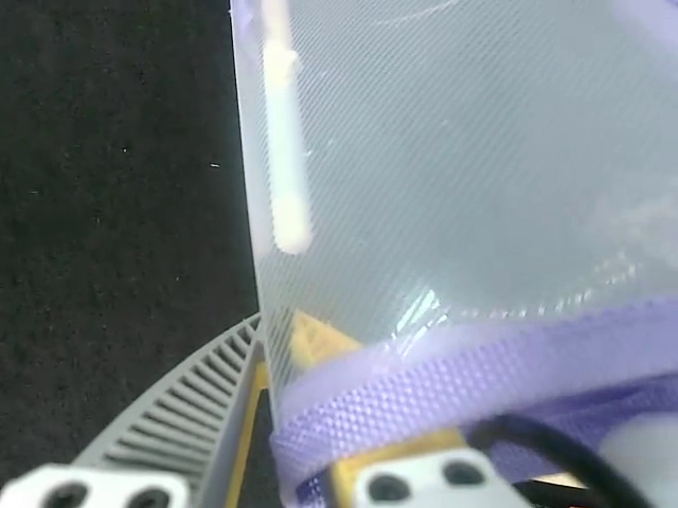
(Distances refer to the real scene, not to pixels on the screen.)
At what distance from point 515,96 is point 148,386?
0.225 m

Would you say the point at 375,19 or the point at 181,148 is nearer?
the point at 375,19

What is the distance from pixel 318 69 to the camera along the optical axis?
18.7 centimetres

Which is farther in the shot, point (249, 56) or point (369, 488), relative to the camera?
point (249, 56)

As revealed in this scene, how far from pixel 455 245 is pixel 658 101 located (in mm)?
94

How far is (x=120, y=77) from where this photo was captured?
230mm

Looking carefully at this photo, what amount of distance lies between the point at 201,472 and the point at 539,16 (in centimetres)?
19.1

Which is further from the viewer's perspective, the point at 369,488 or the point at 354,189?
the point at 354,189

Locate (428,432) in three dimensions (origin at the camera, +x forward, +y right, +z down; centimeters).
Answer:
(7.1, 1.5, 2.7)

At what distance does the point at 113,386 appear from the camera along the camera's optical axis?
25.8 centimetres

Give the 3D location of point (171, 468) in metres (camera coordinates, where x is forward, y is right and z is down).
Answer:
(0.070, -0.023, 0.032)

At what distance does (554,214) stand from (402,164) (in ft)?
0.200

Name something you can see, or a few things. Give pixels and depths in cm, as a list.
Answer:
- pouch (455,160): 18.6 cm

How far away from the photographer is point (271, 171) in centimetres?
18.3

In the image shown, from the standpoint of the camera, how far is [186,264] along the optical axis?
0.246m

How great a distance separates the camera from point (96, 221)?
243 millimetres

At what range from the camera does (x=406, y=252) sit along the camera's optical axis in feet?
0.585

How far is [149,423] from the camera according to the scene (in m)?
0.077
